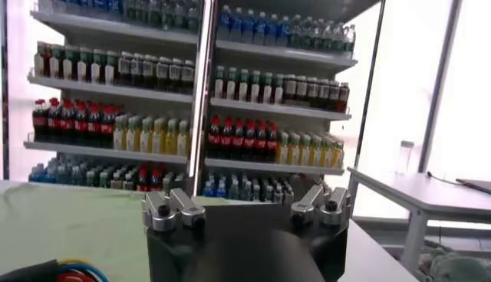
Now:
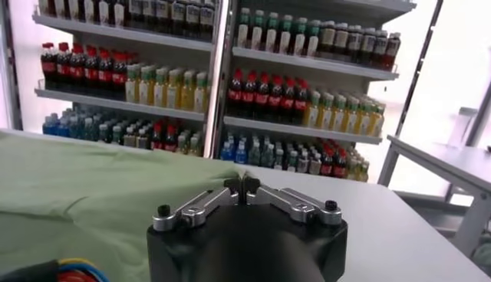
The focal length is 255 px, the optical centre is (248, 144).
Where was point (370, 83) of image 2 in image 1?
[331, 122]
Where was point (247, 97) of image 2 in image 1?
[225, 140]
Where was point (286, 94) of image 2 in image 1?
[259, 136]
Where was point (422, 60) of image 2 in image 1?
[367, 104]
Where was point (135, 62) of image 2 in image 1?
[122, 113]
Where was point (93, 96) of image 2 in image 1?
[81, 145]
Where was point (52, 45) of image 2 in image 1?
[44, 101]
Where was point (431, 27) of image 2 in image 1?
[370, 77]
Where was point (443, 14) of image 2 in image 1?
[382, 64]
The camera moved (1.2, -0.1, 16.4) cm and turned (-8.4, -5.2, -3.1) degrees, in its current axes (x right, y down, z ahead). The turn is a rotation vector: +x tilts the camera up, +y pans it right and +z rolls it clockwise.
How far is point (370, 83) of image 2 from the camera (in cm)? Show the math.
Match in image 1: (331, 122)
Lens distortion: small
Corrected for the turn = (331, 122) rotated by (8.4, 5.2, 3.1) degrees = (362, 88)
Shift in x = 362 - 370 = -8 px, too small to triangulate
Estimated depth: about 162.7 cm
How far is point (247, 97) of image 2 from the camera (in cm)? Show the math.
Match in image 1: (225, 140)
Lens distortion: small
Corrected for the turn = (225, 140) rotated by (8.4, 5.2, 3.1) degrees = (249, 102)
Shift in y = 102 - 97 = 5 px, too small to triangulate
Estimated depth: about 135.2 cm
